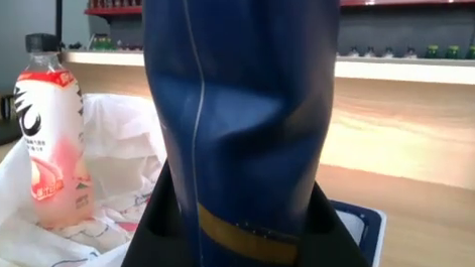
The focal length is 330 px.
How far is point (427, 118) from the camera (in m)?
0.476
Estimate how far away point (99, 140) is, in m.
0.487
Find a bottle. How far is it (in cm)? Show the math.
Position in the image: (48, 102)
Edge pixels: (36, 34), (71, 225)
Size in the image = √((71 - 36)² + (225 - 34)²) = 194 px
Actual size ≈ 21.4 cm
Depth = focal length × actual size / size in the image = 330 × 21.4 / 194 = 36.4 cm
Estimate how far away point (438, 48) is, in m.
1.364
